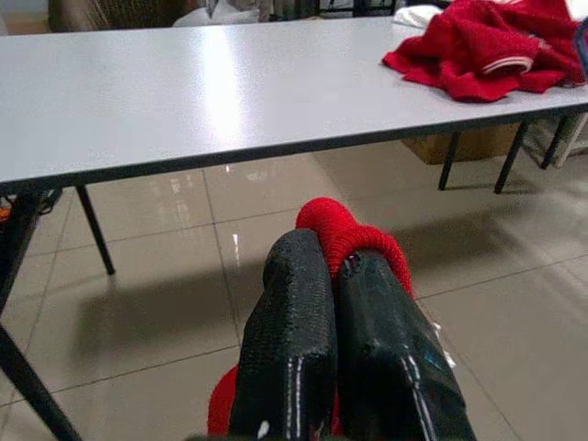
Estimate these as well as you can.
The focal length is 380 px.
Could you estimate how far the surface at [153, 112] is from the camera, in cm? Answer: 44.7 centimeters, roughly.
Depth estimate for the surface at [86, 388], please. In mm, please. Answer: The surface at [86, 388] sits about 879 millimeters away.
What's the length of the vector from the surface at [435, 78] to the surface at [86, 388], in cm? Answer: Close to 97.6 centimeters.
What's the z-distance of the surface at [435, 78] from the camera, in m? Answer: About 0.533 meters.
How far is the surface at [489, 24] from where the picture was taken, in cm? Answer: Approximately 57.6 centimeters.
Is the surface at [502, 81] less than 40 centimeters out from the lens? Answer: no
